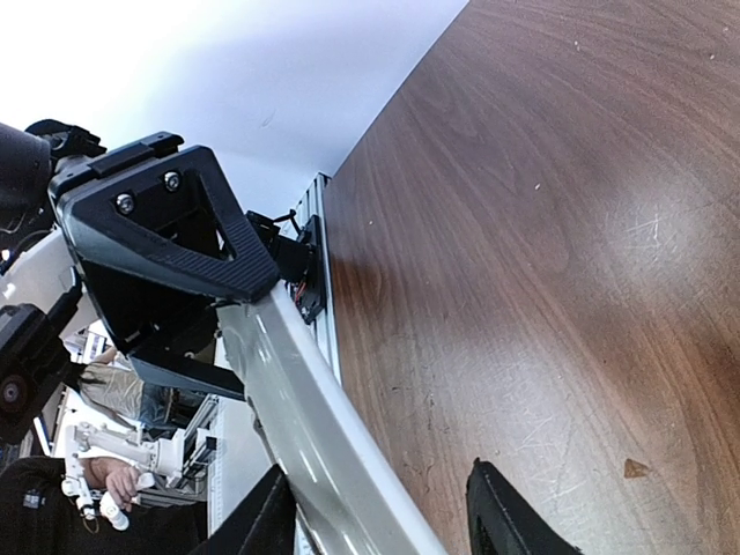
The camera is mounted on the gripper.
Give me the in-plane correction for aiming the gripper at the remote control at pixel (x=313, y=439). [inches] left by 0.6, then up by 0.9
